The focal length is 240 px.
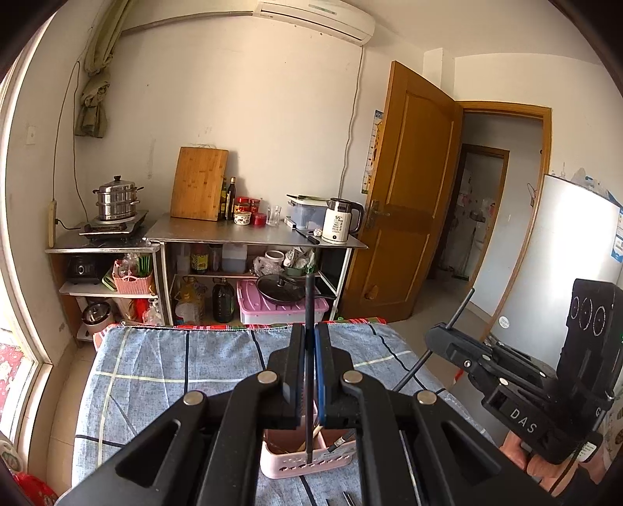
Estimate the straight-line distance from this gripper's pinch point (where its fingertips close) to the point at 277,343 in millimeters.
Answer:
433

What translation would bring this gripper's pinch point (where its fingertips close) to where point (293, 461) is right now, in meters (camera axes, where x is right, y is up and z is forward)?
(-0.018, -0.209, 0.099)

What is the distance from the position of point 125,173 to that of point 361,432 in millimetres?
1662

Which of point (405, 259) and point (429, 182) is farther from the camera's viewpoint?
point (405, 259)

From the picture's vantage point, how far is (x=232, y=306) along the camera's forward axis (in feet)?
5.028

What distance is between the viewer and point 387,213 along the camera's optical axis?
1.455m

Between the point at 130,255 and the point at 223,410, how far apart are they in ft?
4.158

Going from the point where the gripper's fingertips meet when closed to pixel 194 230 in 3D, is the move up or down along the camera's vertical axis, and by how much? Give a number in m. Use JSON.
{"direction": "up", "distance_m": 0.231}

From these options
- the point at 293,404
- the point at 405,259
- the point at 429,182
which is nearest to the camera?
the point at 293,404

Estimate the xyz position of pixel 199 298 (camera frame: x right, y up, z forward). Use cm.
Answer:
(-69.9, -20.0, 143.8)

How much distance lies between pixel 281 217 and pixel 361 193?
2.145 ft

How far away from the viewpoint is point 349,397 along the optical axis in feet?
0.238

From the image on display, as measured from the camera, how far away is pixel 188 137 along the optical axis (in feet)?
3.814

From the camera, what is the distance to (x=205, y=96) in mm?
1081

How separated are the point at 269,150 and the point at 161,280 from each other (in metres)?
1.001

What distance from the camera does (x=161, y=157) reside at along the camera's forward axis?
1.145 metres

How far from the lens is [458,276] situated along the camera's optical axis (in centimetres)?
343.2

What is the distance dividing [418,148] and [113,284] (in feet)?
6.518

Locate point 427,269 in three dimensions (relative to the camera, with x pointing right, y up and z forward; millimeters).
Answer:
(1032, -18, 1886)

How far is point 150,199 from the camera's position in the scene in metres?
1.219

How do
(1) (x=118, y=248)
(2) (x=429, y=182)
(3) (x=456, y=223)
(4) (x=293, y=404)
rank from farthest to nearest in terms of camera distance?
(3) (x=456, y=223), (2) (x=429, y=182), (1) (x=118, y=248), (4) (x=293, y=404)

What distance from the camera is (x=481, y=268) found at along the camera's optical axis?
231.1 cm

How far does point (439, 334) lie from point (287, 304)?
4.070 feet

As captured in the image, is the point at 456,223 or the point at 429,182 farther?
the point at 456,223

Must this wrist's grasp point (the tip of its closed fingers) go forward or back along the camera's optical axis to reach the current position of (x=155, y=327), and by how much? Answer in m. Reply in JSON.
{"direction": "forward", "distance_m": 0.348}

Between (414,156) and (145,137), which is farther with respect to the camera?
(414,156)

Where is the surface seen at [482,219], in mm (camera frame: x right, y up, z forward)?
(2861, 790, 3116)
